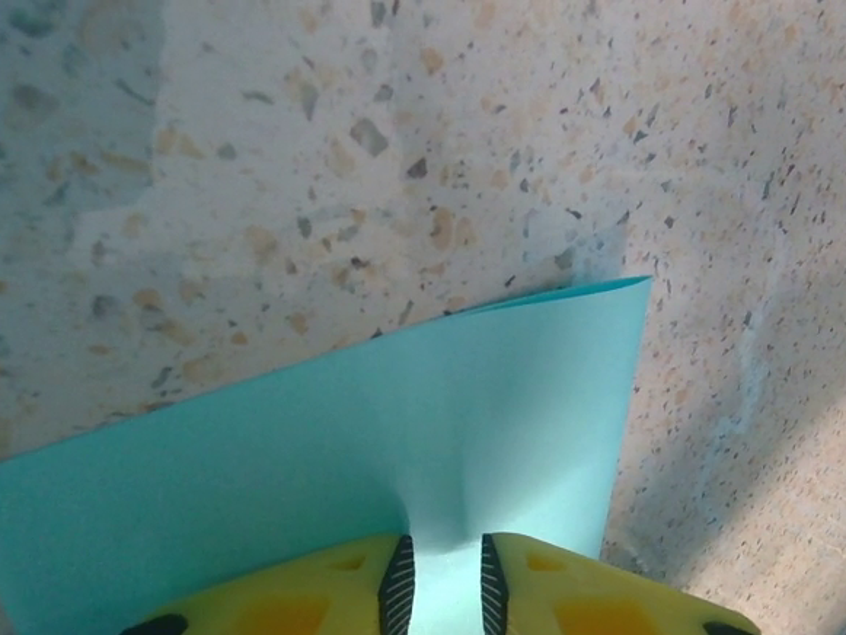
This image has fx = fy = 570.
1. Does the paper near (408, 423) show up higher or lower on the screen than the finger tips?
Higher
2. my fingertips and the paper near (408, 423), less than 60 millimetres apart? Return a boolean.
True
